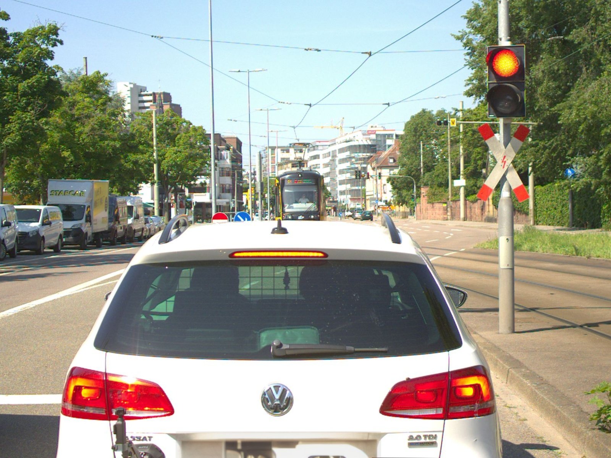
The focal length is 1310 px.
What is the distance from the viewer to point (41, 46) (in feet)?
184

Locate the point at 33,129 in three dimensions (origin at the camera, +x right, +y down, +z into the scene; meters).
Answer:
(-11.40, -4.14, 54.81)

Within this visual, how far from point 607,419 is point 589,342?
16.8 ft

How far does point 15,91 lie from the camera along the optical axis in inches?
2168

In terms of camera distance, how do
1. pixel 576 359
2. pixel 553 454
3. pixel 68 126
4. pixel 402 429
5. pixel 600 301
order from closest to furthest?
pixel 402 429 < pixel 553 454 < pixel 576 359 < pixel 600 301 < pixel 68 126

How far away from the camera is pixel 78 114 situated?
64550 mm

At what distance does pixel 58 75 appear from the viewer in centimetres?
5531

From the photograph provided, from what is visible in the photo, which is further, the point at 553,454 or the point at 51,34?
the point at 51,34

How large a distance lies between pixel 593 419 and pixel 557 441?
0.28m

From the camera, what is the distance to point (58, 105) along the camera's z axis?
56.3 metres

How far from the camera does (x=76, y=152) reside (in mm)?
72302

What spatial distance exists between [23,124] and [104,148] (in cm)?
1815

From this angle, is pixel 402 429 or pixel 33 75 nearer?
pixel 402 429

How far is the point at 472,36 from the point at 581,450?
2206 inches

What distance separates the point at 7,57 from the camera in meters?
55.9

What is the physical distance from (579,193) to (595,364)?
59.8m

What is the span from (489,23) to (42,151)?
22.2 metres

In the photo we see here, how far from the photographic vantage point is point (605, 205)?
63.8 m

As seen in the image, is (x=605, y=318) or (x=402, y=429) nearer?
(x=402, y=429)

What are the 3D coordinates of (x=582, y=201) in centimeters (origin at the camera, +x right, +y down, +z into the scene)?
(1468, -144, 6932)

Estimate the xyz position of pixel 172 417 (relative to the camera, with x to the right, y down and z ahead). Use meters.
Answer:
(-0.46, 0.65, 4.57)

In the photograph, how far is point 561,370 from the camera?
1079cm

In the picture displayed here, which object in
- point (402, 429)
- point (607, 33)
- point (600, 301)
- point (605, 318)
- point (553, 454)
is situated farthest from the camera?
point (607, 33)
